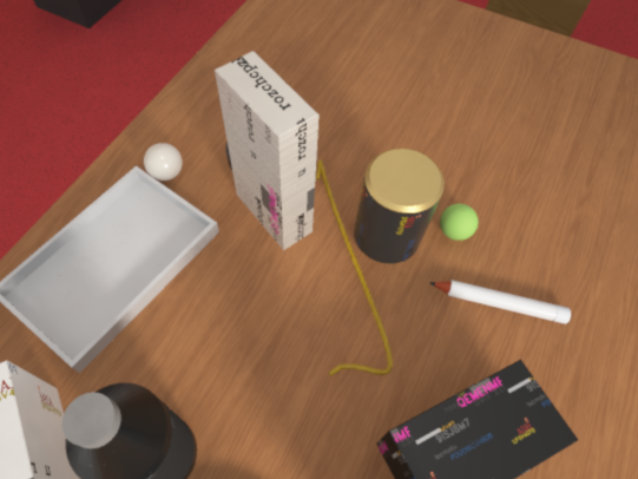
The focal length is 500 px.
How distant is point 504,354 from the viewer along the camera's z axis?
499 millimetres

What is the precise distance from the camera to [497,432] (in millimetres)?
393

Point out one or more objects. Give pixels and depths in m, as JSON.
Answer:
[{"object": "ball", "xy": [459, 222], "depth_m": 0.531}, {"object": "tray", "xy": [105, 267], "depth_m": 0.525}, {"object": "marker", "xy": [505, 301], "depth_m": 0.511}, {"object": "bottle", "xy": [129, 441], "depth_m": 0.309}]

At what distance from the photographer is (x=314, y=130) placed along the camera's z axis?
412mm

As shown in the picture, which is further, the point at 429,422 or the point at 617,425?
the point at 617,425

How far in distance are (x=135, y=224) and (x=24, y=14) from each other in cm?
206.1

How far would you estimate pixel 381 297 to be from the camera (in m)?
0.524

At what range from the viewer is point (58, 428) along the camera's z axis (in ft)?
1.390

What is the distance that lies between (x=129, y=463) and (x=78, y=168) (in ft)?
5.226

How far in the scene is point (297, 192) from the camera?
471mm

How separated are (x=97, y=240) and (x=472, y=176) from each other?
0.440m

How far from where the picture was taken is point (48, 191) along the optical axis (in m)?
1.635

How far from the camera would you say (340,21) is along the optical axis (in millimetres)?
740

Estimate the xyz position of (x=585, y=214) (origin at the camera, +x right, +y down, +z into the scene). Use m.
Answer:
(0.306, -0.029, 0.587)

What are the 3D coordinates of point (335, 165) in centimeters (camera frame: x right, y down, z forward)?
(2.0, -8.9, 60.8)

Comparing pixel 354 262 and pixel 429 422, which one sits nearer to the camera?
pixel 429 422

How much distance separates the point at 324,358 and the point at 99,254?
0.266m
